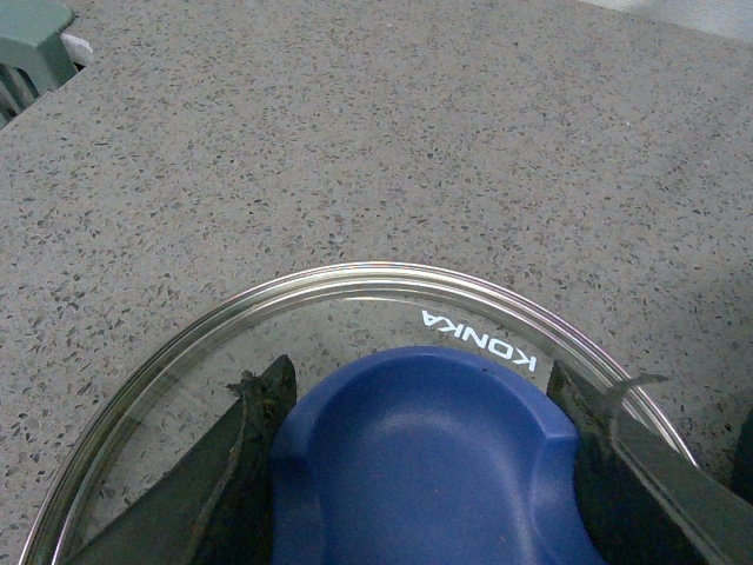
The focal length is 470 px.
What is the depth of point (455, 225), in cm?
18.1
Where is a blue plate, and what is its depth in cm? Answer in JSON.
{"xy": [421, 456], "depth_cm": 8.5}
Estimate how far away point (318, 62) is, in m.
0.236
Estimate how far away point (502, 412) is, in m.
0.085
